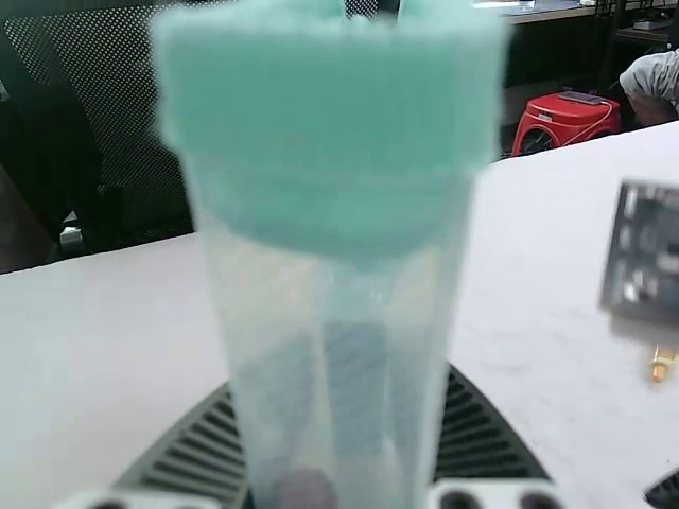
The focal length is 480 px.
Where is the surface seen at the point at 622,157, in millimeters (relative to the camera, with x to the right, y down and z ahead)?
(270, -96, 462)

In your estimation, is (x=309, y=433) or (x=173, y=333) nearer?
(x=309, y=433)

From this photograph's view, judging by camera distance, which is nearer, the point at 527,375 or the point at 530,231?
the point at 527,375

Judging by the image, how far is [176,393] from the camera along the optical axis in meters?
0.302

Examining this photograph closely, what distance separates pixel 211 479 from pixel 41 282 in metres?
0.417

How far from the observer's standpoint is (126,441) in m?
0.278

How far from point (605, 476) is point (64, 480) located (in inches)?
10.83

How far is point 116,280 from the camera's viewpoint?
0.427 m

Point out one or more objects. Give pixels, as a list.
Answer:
- pouch (334, 244)

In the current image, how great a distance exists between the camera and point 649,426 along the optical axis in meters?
0.231

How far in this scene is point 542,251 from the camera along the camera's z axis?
14.15 inches

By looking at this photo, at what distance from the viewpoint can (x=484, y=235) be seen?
1.275 feet

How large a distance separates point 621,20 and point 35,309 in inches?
80.35

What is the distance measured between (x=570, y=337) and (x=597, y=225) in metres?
0.133

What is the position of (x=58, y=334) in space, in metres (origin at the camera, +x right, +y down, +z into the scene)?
(-0.220, 0.060, 0.375)

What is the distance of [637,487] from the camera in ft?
0.687

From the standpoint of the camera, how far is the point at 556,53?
6.603 ft

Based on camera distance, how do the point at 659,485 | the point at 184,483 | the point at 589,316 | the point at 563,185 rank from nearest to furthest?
1. the point at 184,483
2. the point at 659,485
3. the point at 589,316
4. the point at 563,185
